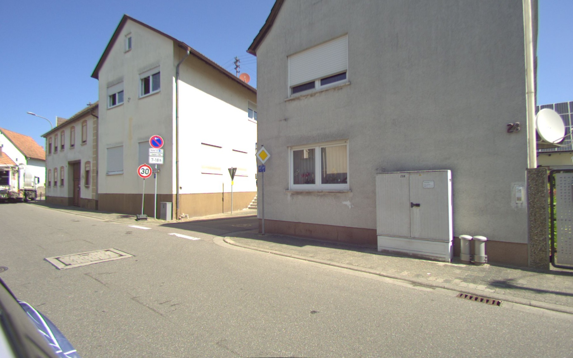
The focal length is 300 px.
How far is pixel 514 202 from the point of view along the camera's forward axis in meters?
5.33

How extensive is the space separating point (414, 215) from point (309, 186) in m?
3.13

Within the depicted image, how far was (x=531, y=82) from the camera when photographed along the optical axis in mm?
5311

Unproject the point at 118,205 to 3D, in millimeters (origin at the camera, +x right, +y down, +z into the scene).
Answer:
(-8955, 1481, 16257)

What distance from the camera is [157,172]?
610 inches

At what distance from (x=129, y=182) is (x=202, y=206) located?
4.08 meters

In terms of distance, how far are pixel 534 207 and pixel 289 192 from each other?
553 cm

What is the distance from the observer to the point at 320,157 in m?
8.22

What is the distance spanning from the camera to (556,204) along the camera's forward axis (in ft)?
16.5

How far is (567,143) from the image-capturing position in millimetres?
6085

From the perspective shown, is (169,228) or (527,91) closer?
(527,91)

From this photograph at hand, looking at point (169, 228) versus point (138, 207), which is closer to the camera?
point (169, 228)

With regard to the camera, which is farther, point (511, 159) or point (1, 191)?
point (1, 191)

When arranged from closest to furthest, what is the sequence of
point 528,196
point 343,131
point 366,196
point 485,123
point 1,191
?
point 528,196 → point 485,123 → point 366,196 → point 343,131 → point 1,191

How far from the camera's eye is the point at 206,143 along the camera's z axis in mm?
15825

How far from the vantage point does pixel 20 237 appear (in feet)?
28.5

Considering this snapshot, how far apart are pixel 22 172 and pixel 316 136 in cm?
3252

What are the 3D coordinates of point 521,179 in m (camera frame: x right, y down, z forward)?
(4.24, 0.02, 5.27)

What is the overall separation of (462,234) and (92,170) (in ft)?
66.1

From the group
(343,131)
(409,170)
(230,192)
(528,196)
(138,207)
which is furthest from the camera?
(230,192)

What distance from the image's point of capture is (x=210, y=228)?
11.1 metres

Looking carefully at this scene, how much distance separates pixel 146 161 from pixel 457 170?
1371 centimetres

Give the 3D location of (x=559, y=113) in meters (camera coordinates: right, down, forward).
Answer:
(5.98, -1.35, 6.42)
